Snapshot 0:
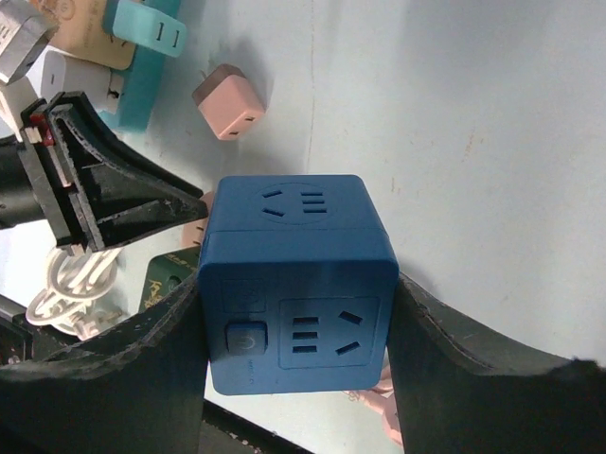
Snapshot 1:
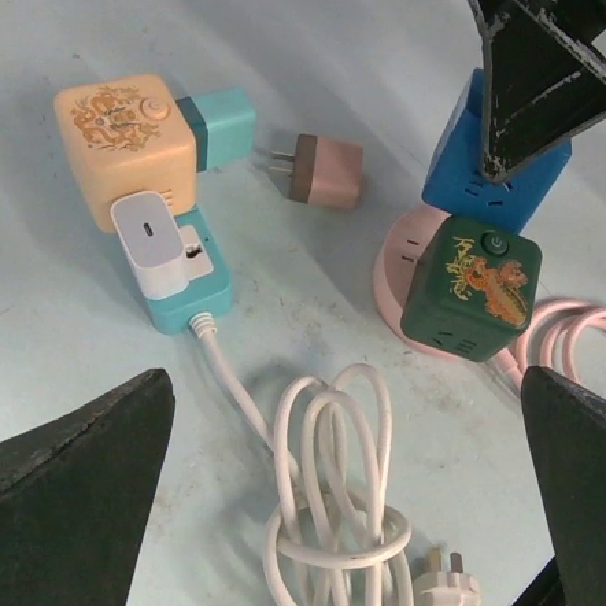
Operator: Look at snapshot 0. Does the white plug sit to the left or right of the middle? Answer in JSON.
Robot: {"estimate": "left"}
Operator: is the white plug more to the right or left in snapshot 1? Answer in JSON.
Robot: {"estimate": "left"}
